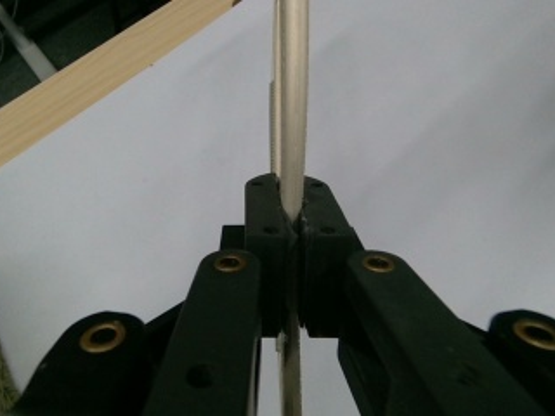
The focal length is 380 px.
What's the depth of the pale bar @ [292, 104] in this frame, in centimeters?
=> 8.9
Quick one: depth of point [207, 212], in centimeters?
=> 27.9
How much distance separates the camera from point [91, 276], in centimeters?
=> 26.2
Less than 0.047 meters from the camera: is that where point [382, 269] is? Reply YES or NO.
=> NO
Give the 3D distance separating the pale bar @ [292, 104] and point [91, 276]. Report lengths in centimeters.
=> 23.2
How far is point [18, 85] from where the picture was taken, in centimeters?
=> 134.5
